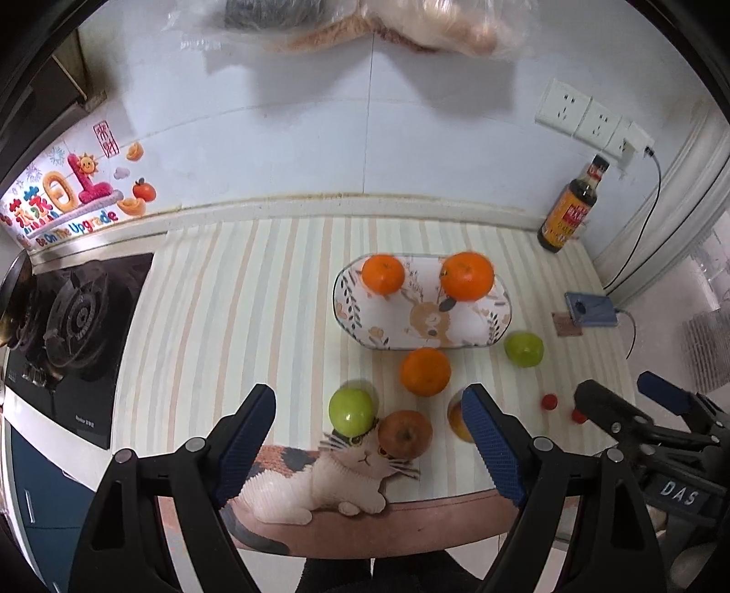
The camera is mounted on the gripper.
Q: Which is nearer to the camera, would you say: point (362, 463) or point (143, 282)? Tell me briefly.
A: Checking point (362, 463) against point (143, 282), the one with less depth is point (362, 463).
Q: Work out how far point (160, 340) is from point (356, 171). Give it in mm. Tell me briefly.
A: From point (160, 340) to point (356, 171) it is 441 millimeters.
Q: Need the closer of point (560, 196) and point (151, 153) to the camera. Tell me briefly.
A: Of point (151, 153) and point (560, 196), the one nearer the lens is point (151, 153).
Q: How far is point (160, 340) from me, looking through this camera? Give it in mm. Tell me briefly.
A: Looking through the camera, point (160, 340) is about 376 millimeters away.
Q: How far back from the lens is point (356, 171)? Give it in mm. Tell me briefly.
A: From the lens, point (356, 171) is about 437 millimeters away.
Q: How far away from the viewer does point (489, 268) sit? Give it in mm. Tell me briefly.
A: In this image, the depth of point (489, 268) is roughly 387 millimeters.
Q: What's the as-the-crow-flies distance from point (489, 268) to point (151, 153)? Give it in mm. Tell me briefly.
A: Taking depth into account, point (489, 268) and point (151, 153) are 607 millimeters apart.
